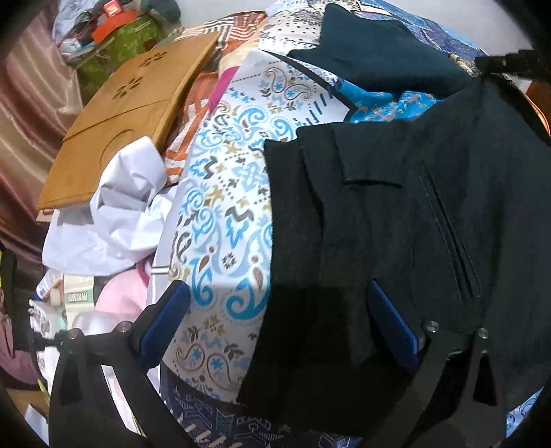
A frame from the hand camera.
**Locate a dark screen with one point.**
dark screen not visible

